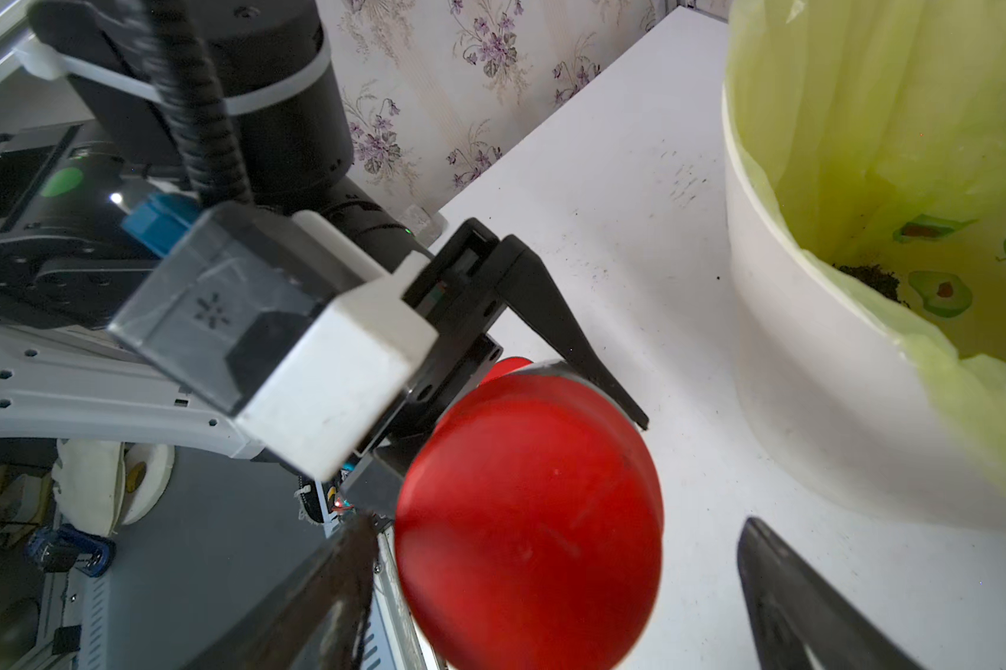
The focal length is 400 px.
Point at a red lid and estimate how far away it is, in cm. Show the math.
Pixel: (530, 501)
Opposite edges: (396, 520), (663, 520)
Span in the image = 663 − 396 = 267 px
Real span ≈ 6.7 cm
Distance from the camera = focal length × real span / span in the image = 400 × 6.7 / 267 = 10.0 cm
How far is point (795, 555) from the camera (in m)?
0.08
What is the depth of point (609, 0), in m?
0.66
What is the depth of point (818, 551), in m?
0.32
